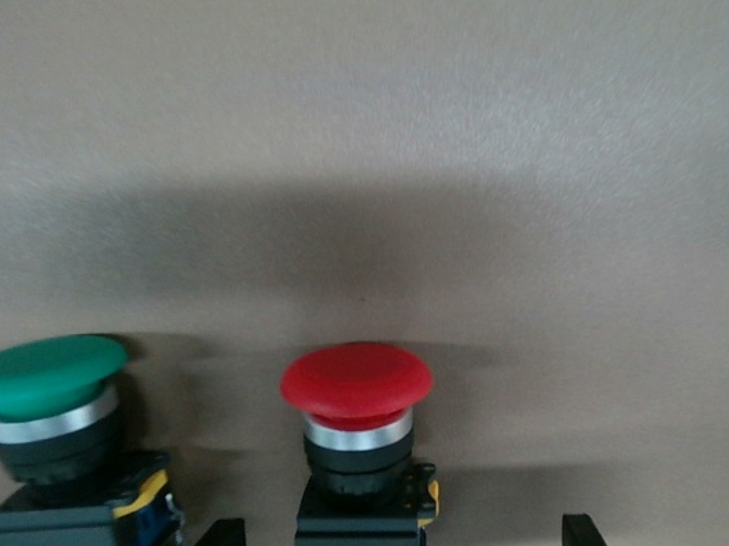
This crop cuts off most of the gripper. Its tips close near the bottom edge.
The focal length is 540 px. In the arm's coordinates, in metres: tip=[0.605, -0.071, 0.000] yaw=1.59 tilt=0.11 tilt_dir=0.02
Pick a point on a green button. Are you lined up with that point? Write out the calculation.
Green button: pixel (43, 377)
Going straight down, the gripper lands at: (404, 525)
Offset right in the picture: about -0.089 m
Offset up in the picture: about 0.055 m
Picture right, in the arm's axes = (cos(yaw), sin(yaw)) = (cos(1.59), sin(1.59)) = (-0.019, 1.000)
Picture up, in the arm's axes = (-sin(yaw), cos(yaw)) = (-1.000, -0.019)
Move = offset right * picture right + offset up * picture up = -0.089 * (-0.019, 1.000) + 0.055 * (-1.000, -0.019) = (-0.053, -0.090) m
Goal = tip + move = (0.605, -0.071) + (-0.053, -0.090) = (0.552, -0.161) m
Distance to move = sqrt((-0.053)^2 + (-0.090)^2) = 0.104 m
Lined up (within 0.02 m)? 0.104 >= 0.02, so no
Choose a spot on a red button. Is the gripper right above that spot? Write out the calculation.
Red button: pixel (358, 384)
Going straight down, the gripper lands at: (404, 525)
Offset right in the picture: about -0.009 m
Offset up in the picture: about 0.051 m
Picture right, in the arm's axes = (cos(yaw), sin(yaw)) = (cos(1.59), sin(1.59)) = (-0.019, 1.000)
Picture up, in the arm's axes = (-sin(yaw), cos(yaw)) = (-1.000, -0.019)
Move = offset right * picture right + offset up * picture up = -0.009 * (-0.019, 1.000) + 0.051 * (-1.000, -0.019) = (-0.051, -0.010) m
Goal = tip + move = (0.605, -0.071) + (-0.051, -0.010) = (0.554, -0.081) m
Distance to move = sqrt((-0.051)^2 + (-0.010)^2) = 0.052 m
Lined up (within 0.02 m)? 0.052 >= 0.02, so no
